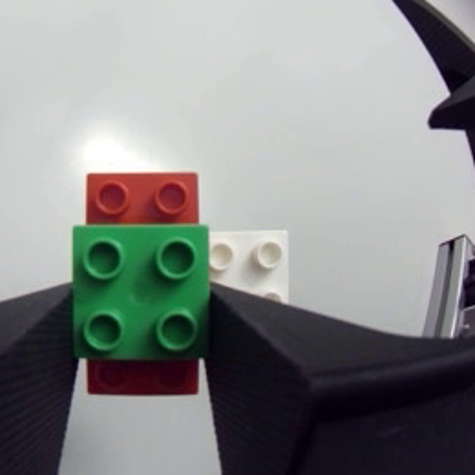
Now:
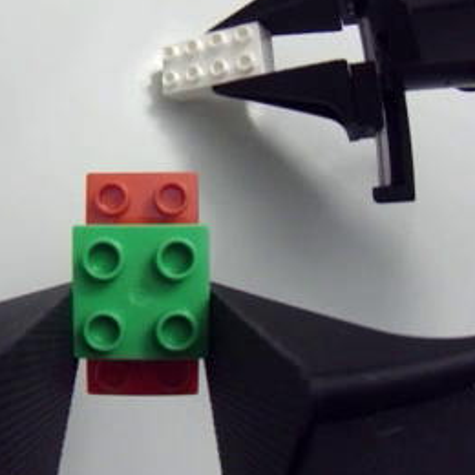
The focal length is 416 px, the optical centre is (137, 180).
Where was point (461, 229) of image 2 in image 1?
hidden
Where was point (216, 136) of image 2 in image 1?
hidden
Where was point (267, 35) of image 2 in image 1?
hidden
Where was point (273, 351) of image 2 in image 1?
on the gripper
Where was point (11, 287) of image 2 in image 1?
out of view
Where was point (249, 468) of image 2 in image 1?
on the gripper
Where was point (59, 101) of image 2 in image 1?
out of view
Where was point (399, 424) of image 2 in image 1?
on the gripper
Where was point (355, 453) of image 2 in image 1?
on the gripper
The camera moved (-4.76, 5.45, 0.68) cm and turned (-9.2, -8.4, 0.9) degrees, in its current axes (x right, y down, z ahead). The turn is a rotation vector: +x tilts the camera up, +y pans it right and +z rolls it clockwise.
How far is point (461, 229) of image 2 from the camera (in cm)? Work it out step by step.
Match in image 1: hidden, so can't triangulate
Depth by eye ≈ 27.2 cm
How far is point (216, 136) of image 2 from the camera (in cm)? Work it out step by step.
Match in image 1: hidden, so can't triangulate
Depth by eye ≈ 25.1 cm
